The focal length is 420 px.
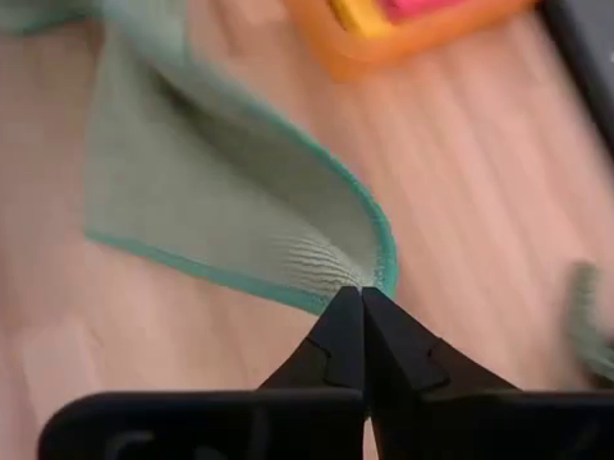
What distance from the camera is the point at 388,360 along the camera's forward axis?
2.95 inches

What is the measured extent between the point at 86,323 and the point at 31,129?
0.485 ft

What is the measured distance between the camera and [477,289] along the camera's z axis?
1.124 feet

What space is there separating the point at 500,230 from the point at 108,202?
318mm

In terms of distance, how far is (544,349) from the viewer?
0.34 metres

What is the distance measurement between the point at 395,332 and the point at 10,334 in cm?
30.4

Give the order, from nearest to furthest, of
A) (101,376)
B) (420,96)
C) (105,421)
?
1. (105,421)
2. (101,376)
3. (420,96)

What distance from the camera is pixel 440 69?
1.243ft

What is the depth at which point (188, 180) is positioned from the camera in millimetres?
315

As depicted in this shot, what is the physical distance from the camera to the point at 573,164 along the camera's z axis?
384mm

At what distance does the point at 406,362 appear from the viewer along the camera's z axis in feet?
0.22

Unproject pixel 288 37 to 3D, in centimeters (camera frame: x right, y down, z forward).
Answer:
(-1.6, -16.7, 36.3)

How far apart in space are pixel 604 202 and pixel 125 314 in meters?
0.43

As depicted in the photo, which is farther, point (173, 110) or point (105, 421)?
point (173, 110)

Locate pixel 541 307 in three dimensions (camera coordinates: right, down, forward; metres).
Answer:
(0.204, 0.067, 0.349)

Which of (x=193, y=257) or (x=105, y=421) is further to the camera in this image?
(x=193, y=257)

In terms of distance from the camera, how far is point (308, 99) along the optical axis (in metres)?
0.35

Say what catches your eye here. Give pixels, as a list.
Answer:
- towel (353, 272)
